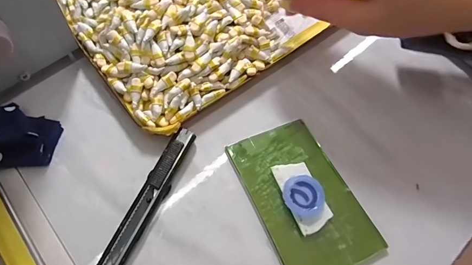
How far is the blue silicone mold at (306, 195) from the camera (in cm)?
21.1
